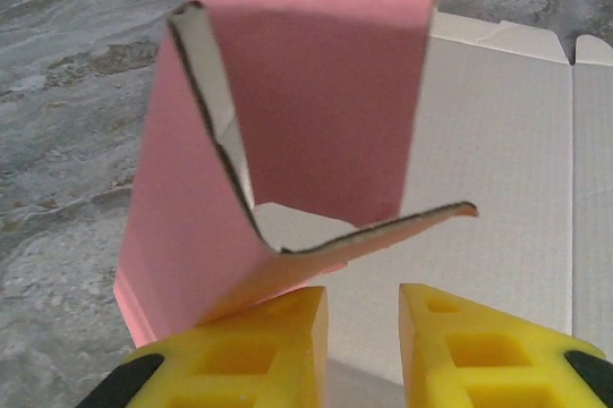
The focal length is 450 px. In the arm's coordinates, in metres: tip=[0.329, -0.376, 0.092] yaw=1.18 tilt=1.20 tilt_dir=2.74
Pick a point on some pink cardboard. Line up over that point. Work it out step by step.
Pink cardboard: pixel (342, 87)
Where the gripper would land: (360, 309)
Gap right in the image ~ -0.003 m
Gap up in the image ~ 0.004 m
Image right, in the arm's axes = (cos(yaw), sin(yaw)) = (cos(1.18), sin(1.18)) = (0.381, 0.925)
Image up, in the arm's axes = (-sin(yaw), cos(yaw)) = (-0.925, 0.381)
Move = gap right * image right + gap up * image up = -0.003 * (0.381, 0.925) + 0.004 * (-0.925, 0.381) = (-0.005, -0.001) m
Target = tip + move = (0.329, -0.376) + (-0.005, -0.001) = (0.324, -0.377) m
Length of the move = sqrt((-0.005)**2 + (-0.001)**2) = 0.005 m
Lined up before the move (within 0.02 m)? 0.005 < 0.02, so yes
